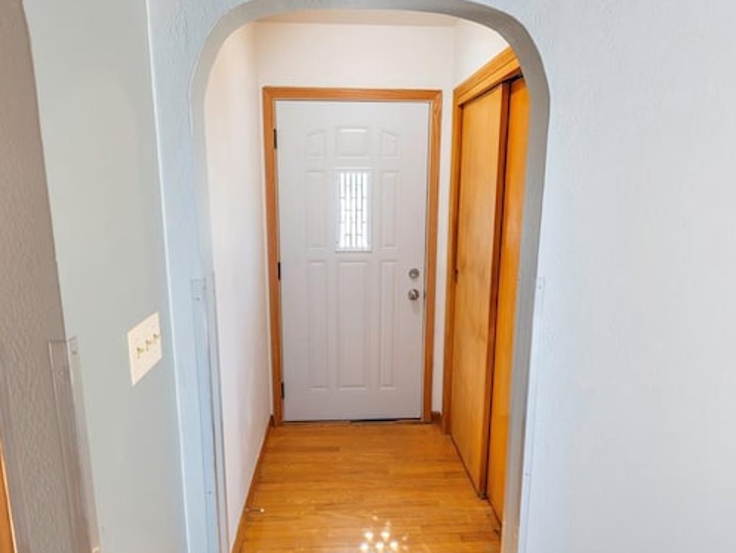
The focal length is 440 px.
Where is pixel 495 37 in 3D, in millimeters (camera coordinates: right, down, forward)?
(521, -976, 1780)

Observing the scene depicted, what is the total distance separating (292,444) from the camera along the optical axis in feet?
8.44

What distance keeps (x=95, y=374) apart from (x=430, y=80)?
224 centimetres

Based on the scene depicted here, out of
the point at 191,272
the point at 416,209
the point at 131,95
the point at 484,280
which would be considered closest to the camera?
the point at 131,95

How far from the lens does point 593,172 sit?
43.8 inches

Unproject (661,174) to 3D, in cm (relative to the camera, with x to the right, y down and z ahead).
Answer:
(75, -26, 112)

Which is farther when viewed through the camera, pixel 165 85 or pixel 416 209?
pixel 416 209

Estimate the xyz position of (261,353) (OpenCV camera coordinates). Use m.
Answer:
(-0.60, 0.43, 2.46)

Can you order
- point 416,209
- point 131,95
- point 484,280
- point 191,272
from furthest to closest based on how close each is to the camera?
point 416,209 → point 484,280 → point 191,272 → point 131,95

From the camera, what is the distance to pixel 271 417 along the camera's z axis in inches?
108

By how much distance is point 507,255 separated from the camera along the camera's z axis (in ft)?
5.90

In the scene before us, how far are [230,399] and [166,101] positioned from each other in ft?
3.84

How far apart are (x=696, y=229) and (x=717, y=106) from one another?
31 centimetres

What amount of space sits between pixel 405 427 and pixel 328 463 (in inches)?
23.6

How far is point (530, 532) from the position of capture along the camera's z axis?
1.29 metres

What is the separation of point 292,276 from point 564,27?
6.33 feet

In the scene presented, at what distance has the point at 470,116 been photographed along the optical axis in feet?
7.25

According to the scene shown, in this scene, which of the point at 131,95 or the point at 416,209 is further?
the point at 416,209

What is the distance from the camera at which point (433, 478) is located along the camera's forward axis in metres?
2.29

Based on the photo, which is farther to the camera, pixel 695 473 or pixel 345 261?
pixel 345 261

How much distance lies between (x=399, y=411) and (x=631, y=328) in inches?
73.6

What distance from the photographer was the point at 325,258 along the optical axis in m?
2.63

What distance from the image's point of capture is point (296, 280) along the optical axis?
264 centimetres
